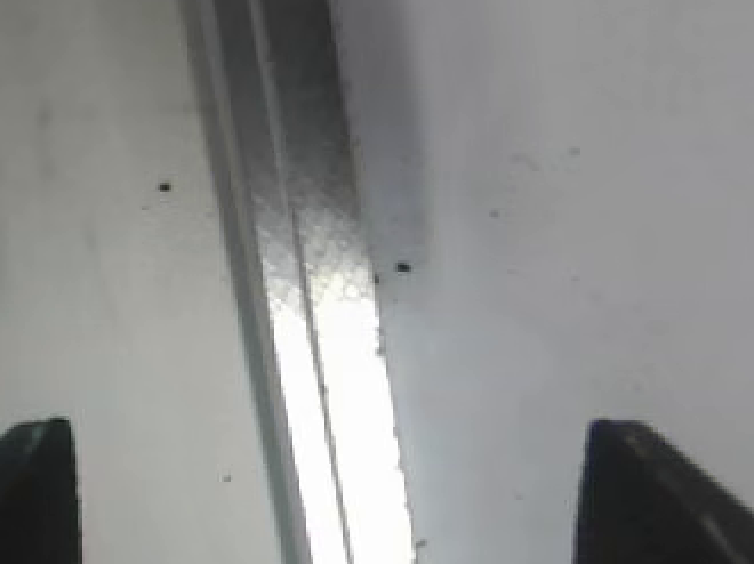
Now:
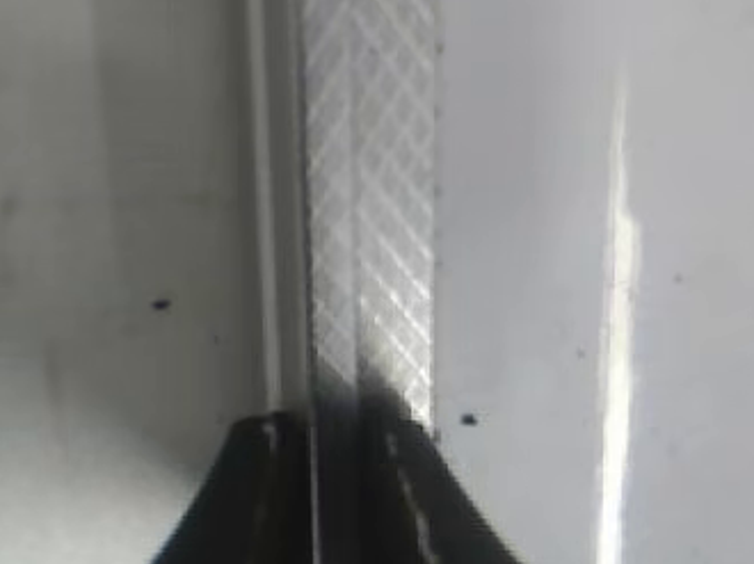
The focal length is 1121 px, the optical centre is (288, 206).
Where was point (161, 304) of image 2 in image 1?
[165, 187]
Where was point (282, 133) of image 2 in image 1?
[228, 48]
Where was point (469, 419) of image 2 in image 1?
[403, 266]
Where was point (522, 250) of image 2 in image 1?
[433, 132]
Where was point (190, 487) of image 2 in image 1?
[198, 325]
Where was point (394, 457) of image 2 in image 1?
on the gripper
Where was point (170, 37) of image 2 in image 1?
out of view
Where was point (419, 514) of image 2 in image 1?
on the gripper
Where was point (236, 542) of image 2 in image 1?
on the gripper
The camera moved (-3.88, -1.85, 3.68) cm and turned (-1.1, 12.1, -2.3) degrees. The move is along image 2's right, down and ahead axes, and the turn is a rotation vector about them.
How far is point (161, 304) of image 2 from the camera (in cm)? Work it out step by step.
Same point in image 1: (165, 187)
Lens distortion: small
Without the rotation = (165, 187) rotated by (1.1, -12.1, 2.3) degrees = (-83, 154)
Disparity in x = -83 − 161 = -244 px
Pixels from centre = -83 − 288 = -371 px
Depth = (focal length × move right − pixels from centre × move ahead) / disparity = (1121 × (-3.88) − (-371) × 3.68) / (-244) = (-4349.48 − (-1365.28)) / (-244) = -2984.2 / (-244) = 12.2 cm
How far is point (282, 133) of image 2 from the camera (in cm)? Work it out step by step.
Same point in image 1: (228, 48)
Lens distortion: small
Without the rotation = (228, 48) rotated by (1.1, -12.1, 2.3) degrees = (-9, 13)
Disparity in x = -9 − 282 = -291 px
Pixels from centre = -9 − 288 = -297 px
Depth = (focal length × move right − pixels from centre × move ahead) / disparity = (1121 × (-3.88) − (-297) × 3.68) / (-291) = (-4349.48 − (-1092.96)) / (-291) = -3256.52 / (-291) = 11.2 cm
